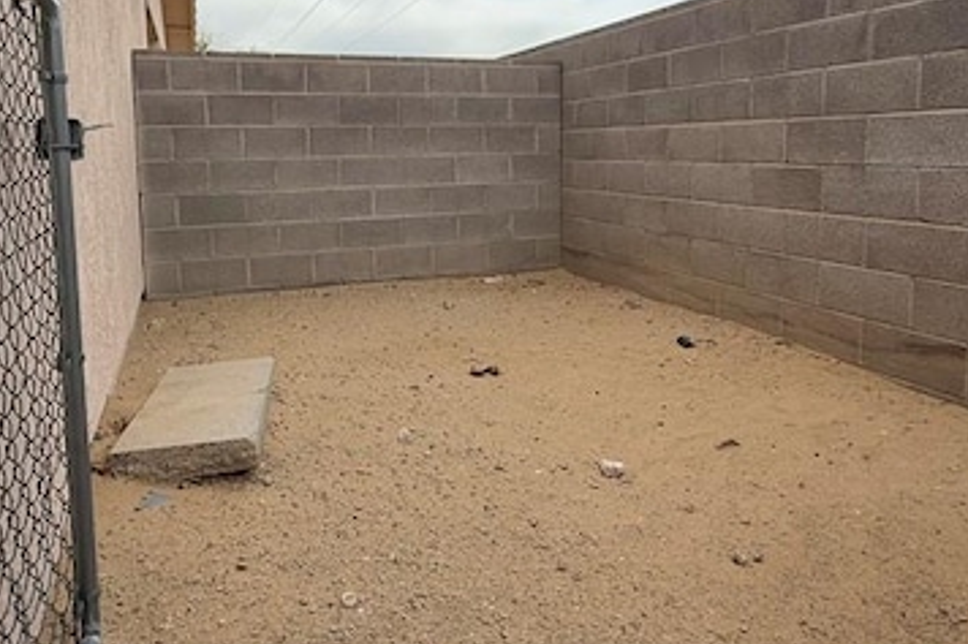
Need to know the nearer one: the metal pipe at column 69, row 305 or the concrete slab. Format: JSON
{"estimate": "metal pipe"}

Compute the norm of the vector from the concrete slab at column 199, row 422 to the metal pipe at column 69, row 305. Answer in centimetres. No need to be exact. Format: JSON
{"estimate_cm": 105}

